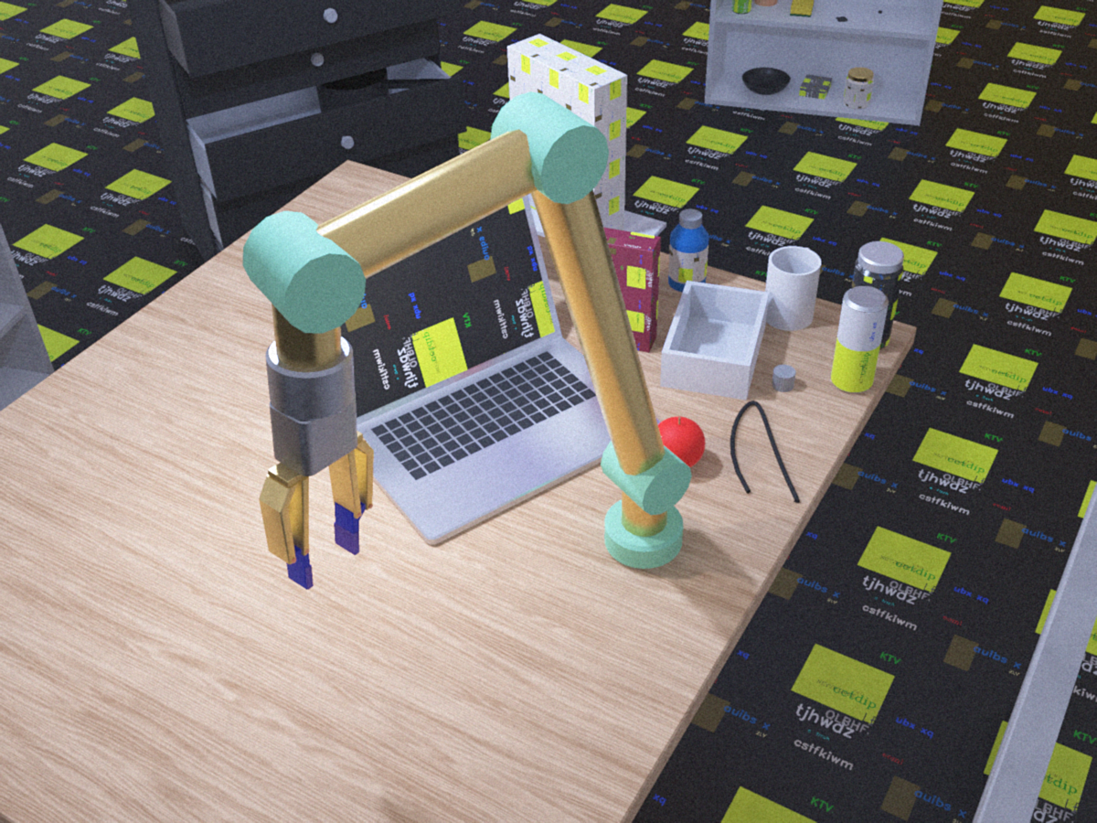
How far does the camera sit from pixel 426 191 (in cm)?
93.5

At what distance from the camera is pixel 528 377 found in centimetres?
159.2

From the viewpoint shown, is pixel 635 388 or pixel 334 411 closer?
pixel 334 411

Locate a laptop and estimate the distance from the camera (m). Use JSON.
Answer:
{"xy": [471, 378], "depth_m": 1.595}

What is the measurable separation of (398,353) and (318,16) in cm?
126.4

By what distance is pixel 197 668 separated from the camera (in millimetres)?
1267

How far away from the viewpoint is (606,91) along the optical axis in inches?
59.57

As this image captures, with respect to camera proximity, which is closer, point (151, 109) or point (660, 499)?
point (660, 499)

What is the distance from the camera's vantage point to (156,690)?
1248 millimetres

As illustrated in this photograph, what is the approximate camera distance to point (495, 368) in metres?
1.61

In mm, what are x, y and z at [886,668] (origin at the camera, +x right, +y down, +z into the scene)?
(561, 427, 2057)

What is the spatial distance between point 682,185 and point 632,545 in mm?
2065

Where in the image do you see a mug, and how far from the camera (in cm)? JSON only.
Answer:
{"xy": [792, 287], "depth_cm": 162.9}

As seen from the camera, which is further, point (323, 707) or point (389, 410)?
point (389, 410)

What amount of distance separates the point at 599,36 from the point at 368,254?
323.8 cm

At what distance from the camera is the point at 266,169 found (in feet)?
8.77

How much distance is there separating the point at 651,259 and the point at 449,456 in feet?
1.16

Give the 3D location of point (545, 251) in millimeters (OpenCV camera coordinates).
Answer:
(-5, -238, 1836)

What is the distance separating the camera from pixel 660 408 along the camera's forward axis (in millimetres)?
1559
